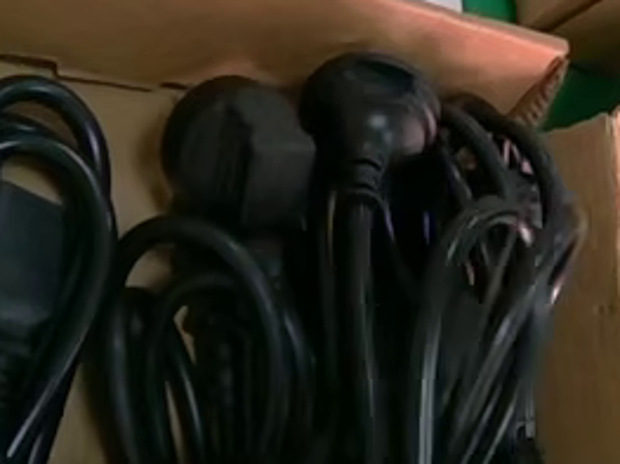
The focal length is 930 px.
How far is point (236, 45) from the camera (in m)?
0.251
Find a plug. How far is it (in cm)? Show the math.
Position in the image: (236, 149)
Endpoints: (225, 221), (250, 80)
Size in pixels = sqrt((250 - 225)^2 + (221 - 80)^2) = 143 px
Physical size ≈ 3.6 cm
Depth = focal length * physical size / size in pixels = 930 * 3.6 / 143 = 23.4 cm
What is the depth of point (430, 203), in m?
0.232
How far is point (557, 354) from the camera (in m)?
0.279
